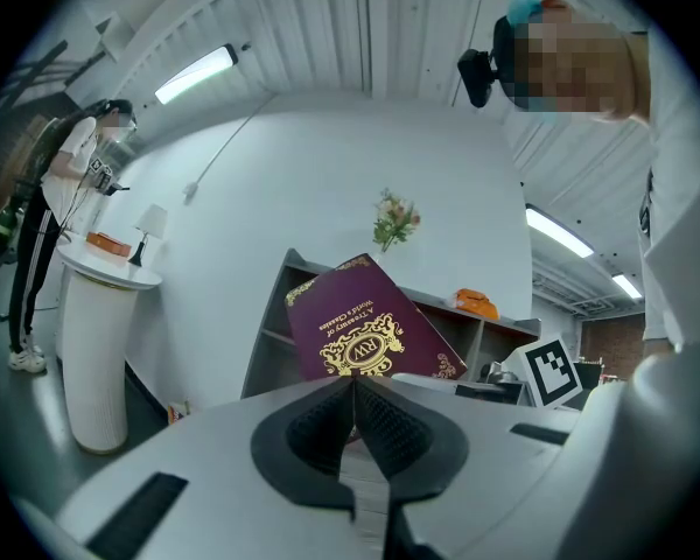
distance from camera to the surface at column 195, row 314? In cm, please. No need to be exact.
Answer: 70 centimetres.
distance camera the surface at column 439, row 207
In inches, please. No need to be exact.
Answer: 28 inches.
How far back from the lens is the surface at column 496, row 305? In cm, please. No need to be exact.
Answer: 57 centimetres.
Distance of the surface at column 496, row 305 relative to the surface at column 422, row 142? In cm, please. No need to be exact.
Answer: 95 centimetres.
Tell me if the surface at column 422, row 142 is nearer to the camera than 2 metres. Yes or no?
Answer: Yes.
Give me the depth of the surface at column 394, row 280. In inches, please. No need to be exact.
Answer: 25 inches.
